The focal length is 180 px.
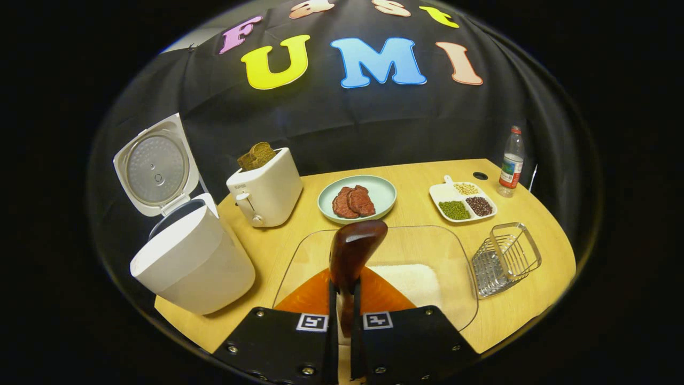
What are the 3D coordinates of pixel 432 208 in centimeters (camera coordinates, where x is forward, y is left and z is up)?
(38.9, -22.3, -3.5)

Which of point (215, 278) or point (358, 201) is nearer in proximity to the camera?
point (215, 278)

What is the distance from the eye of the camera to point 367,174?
61.5 centimetres

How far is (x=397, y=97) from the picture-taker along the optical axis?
21.30 inches

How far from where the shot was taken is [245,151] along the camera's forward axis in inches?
27.19

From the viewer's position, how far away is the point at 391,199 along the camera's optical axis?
42.6 centimetres

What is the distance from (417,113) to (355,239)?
0.690m

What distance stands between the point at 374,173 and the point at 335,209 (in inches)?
9.94

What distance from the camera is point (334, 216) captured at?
43.2 cm

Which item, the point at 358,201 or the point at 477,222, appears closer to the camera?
the point at 477,222

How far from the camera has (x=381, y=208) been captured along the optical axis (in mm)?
417

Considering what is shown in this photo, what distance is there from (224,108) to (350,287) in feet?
2.940

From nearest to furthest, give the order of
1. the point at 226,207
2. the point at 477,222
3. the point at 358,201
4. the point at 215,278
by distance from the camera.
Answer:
1. the point at 215,278
2. the point at 477,222
3. the point at 358,201
4. the point at 226,207

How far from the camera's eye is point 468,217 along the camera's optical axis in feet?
1.045

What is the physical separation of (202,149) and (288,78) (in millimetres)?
592

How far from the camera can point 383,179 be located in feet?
1.632

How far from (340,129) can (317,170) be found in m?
0.233

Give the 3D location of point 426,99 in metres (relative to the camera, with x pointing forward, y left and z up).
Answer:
(0.524, -0.328, 0.431)

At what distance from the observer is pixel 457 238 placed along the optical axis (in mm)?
286

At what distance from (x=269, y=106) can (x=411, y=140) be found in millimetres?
619

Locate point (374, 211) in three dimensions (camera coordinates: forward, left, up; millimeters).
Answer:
(405, -74, -42)

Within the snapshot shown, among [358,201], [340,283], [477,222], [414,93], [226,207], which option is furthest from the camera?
[226,207]

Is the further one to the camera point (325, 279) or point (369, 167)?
point (369, 167)
